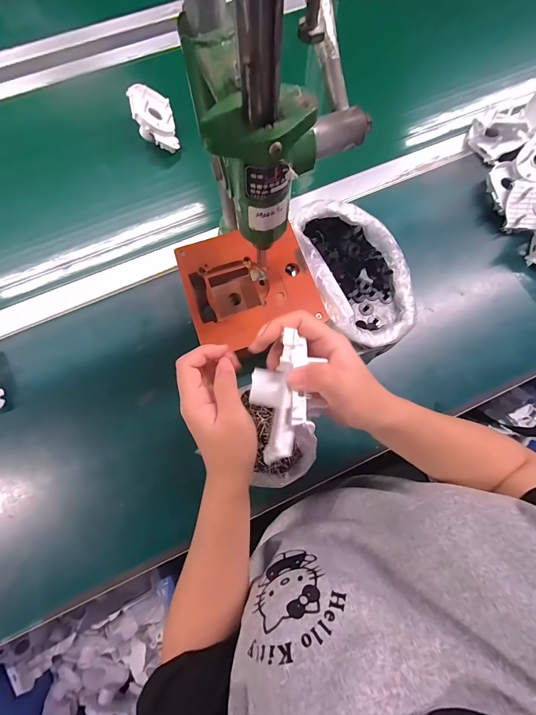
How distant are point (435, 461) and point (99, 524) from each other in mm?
381

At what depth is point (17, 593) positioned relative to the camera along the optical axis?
0.35 meters

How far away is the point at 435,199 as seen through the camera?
0.50 meters

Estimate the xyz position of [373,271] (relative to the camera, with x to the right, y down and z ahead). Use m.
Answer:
(0.152, -0.123, 0.451)

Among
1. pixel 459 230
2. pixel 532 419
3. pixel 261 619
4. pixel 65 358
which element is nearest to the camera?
pixel 261 619

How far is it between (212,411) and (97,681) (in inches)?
29.17

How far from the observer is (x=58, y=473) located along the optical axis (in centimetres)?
39.0

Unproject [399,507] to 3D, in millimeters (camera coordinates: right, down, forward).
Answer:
(123, 140, 293)

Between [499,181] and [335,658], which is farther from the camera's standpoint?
[499,181]

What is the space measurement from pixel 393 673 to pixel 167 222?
1.774 feet

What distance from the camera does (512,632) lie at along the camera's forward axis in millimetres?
181

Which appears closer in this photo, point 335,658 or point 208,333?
point 335,658

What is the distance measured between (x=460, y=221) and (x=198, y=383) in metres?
0.48

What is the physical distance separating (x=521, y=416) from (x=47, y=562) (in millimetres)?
898

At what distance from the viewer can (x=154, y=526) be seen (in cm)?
37.4

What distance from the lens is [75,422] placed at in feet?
1.34

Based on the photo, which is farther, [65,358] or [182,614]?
[65,358]

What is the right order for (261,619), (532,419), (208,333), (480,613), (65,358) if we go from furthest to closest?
(532,419) > (65,358) > (208,333) > (261,619) > (480,613)

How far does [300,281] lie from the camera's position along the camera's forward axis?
37.8cm

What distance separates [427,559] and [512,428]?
2.077 ft

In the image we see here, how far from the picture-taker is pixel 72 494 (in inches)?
15.02

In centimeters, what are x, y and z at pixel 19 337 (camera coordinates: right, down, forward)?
(-33.7, -2.7, 42.4)

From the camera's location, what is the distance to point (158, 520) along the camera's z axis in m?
0.38
